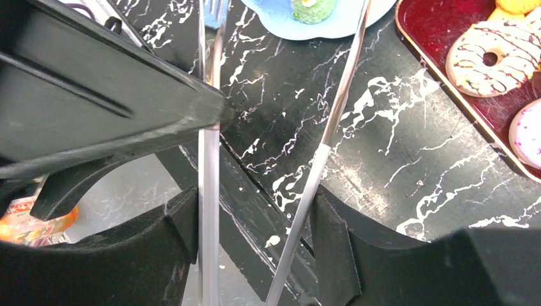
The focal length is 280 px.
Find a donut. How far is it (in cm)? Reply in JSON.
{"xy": [524, 130], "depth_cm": 24.4}
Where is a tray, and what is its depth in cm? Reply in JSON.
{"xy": [432, 20], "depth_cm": 29.1}
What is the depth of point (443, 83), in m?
0.295
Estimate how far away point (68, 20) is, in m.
0.093
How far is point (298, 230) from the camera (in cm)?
14.2
